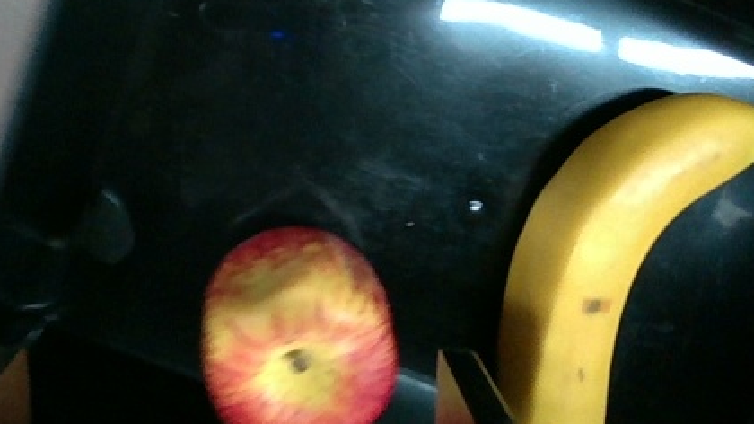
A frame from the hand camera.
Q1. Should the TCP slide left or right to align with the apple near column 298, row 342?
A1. right

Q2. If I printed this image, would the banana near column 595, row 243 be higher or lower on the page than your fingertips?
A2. higher

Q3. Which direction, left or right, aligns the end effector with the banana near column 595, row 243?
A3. right

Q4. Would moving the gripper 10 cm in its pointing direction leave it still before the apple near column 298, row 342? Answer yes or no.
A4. no

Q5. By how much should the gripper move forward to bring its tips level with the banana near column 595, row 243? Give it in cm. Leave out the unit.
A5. 8.1

